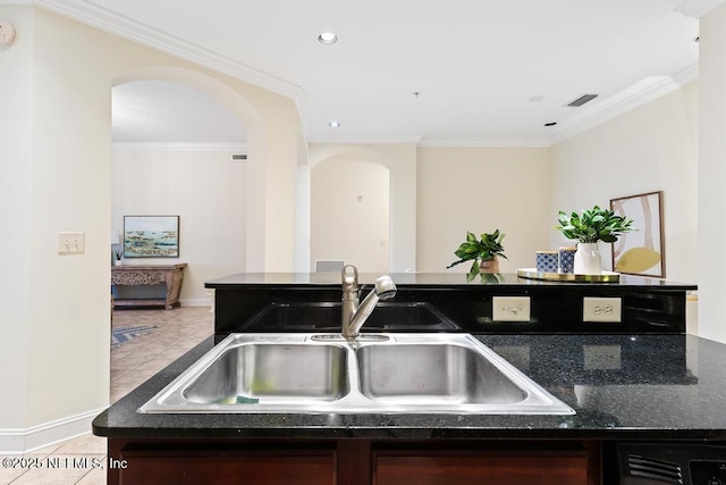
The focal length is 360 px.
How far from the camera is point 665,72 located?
2.99m

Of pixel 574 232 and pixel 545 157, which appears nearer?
pixel 574 232

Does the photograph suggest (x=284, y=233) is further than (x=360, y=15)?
Yes

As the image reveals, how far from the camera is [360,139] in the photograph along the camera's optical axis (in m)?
4.86

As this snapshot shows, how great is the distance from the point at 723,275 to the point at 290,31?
295 centimetres

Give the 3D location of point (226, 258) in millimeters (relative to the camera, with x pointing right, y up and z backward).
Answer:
(-2260, -263, -5871)

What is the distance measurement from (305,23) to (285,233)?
5.65 feet

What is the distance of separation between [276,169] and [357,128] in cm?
168

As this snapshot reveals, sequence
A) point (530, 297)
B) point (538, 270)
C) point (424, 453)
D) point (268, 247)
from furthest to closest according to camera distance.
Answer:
point (268, 247), point (538, 270), point (530, 297), point (424, 453)

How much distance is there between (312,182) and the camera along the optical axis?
707cm

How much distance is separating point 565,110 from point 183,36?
3781mm

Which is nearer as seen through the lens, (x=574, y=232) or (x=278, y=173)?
(x=574, y=232)

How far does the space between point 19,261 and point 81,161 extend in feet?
2.11

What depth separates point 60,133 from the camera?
204cm

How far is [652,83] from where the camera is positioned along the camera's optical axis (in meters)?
3.21

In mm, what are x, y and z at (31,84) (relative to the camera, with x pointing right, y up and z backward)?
(-1811, 861, -1938)

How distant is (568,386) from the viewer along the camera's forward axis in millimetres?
698

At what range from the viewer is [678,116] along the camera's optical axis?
305cm

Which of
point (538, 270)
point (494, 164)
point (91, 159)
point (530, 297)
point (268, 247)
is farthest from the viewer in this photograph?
point (494, 164)

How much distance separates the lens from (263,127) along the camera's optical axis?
10.4ft

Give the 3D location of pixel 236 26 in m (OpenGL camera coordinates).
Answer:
(-0.84, 1.43, -2.36)

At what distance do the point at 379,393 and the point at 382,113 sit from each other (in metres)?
3.51

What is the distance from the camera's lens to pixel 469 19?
2.29 meters
